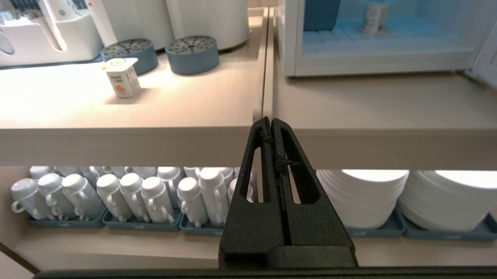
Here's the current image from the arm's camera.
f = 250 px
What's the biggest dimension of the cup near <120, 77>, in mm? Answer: approx. 79 millimetres
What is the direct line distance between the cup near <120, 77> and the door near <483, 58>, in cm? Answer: approx. 64.6 centimetres
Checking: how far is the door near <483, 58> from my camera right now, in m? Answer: approx. 0.432 metres
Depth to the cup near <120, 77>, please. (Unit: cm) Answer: approx. 47.6 centimetres
